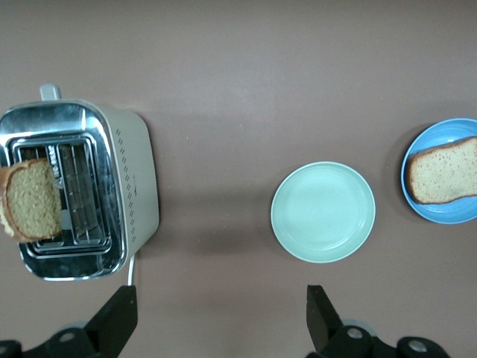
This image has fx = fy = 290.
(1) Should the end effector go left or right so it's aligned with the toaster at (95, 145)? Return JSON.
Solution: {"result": "left"}
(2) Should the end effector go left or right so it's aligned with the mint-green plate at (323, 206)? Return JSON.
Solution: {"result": "right"}
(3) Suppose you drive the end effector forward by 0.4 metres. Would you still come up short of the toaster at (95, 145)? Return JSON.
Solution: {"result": false}
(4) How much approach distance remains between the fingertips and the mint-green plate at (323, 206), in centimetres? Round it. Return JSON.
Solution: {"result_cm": 40}
